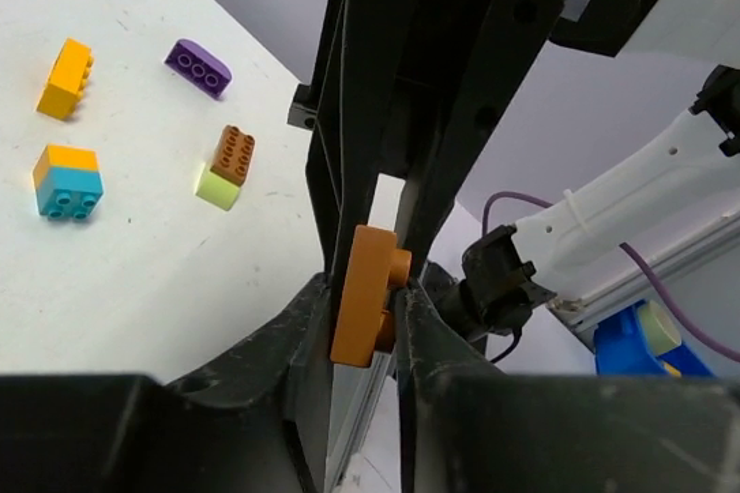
What is the depth value of the cyan lego brick near x=67, y=194?

It's 0.359 m away.

To grasp the purple brick near x=188, y=59, what opening width is needed?

0.037 m wide.

How far away does the purple brick near x=188, y=59 sit from the point where this was shot?

Looks like 0.553 m.

